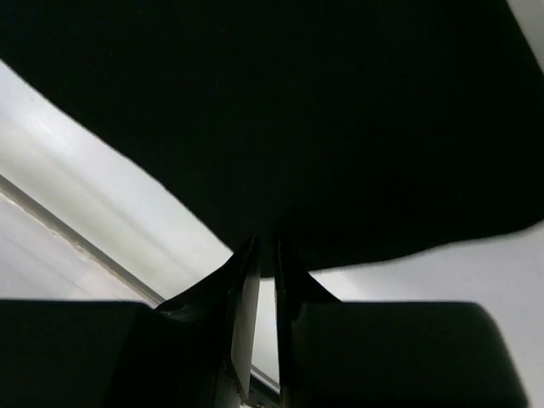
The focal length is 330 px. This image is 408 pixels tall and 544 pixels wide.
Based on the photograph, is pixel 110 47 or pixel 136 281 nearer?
pixel 110 47

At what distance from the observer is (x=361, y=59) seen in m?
0.116

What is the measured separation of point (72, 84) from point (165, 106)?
5.7cm

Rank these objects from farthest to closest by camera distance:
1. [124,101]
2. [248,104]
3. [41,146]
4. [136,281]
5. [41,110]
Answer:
[136,281], [41,146], [41,110], [124,101], [248,104]

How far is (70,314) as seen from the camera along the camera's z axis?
0.108ft

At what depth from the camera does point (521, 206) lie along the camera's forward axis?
12.9 centimetres

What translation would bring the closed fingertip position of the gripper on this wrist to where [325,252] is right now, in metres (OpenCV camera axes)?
(0.030, 0.008, 0.031)

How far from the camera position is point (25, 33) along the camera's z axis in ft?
0.530

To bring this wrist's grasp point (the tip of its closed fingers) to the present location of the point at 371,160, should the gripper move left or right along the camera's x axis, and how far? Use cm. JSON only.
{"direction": "right", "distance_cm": 4.4}

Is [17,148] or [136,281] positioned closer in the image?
[17,148]

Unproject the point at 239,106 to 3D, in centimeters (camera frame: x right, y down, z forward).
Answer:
(-1.7, -4.1, 14.5)

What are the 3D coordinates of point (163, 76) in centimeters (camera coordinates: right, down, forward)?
(-5.2, -5.6, 14.9)

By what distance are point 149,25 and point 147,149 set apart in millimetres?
68

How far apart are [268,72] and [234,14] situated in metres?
0.023

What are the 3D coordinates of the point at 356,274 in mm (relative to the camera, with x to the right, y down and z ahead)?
(47, 44, 202)

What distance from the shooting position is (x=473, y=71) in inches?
4.20

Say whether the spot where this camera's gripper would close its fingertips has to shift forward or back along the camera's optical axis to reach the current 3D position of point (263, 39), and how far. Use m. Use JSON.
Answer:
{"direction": "back", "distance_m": 0.026}

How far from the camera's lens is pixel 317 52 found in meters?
0.120

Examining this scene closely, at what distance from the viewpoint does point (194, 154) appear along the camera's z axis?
0.173 metres

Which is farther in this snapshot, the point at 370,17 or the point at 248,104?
the point at 248,104

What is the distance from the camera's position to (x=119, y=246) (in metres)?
0.287

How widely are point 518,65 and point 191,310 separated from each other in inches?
4.62

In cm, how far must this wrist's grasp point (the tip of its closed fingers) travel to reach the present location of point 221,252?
9.6

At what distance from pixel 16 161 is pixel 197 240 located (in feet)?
0.505

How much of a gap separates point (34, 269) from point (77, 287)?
64mm

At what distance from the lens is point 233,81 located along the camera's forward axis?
0.453 ft

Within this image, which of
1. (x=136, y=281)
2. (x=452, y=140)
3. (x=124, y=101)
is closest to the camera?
(x=452, y=140)
